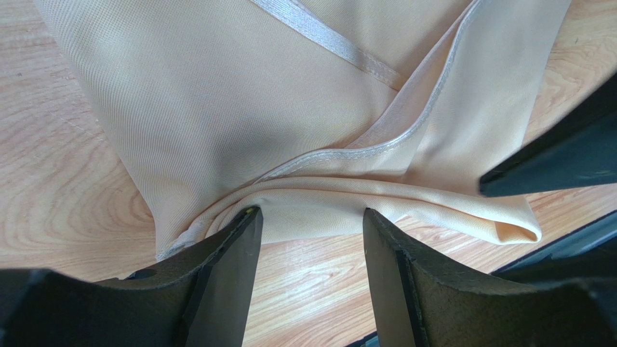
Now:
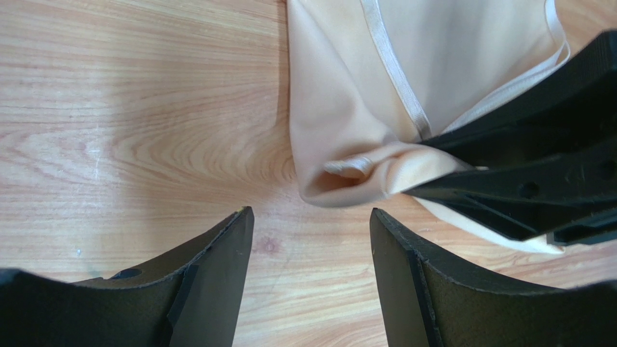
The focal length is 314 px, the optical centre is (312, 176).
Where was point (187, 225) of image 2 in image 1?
hidden
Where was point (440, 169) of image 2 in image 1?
moved
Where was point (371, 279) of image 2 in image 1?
[318, 279]
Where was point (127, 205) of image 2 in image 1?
out of view
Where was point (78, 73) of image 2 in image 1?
out of view
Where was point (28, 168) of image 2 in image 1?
out of view
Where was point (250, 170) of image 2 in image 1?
[81, 228]
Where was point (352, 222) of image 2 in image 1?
[270, 234]
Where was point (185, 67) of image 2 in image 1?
out of view
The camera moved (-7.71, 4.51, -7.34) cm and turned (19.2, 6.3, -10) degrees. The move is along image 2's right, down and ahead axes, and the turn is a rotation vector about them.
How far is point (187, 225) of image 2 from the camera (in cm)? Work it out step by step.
In image 1: hidden, so can't triangulate
Depth by eye ≈ 16.8 cm
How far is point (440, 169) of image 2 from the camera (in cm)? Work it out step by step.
In image 1: it moved, so can't triangulate
Depth by eye ≈ 17.5 cm
